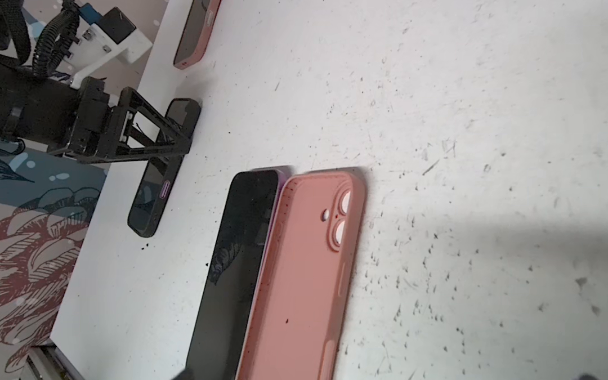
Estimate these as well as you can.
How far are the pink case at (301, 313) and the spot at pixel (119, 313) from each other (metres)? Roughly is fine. 0.30
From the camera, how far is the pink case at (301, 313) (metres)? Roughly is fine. 0.23
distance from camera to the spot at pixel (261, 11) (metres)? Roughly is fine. 0.41
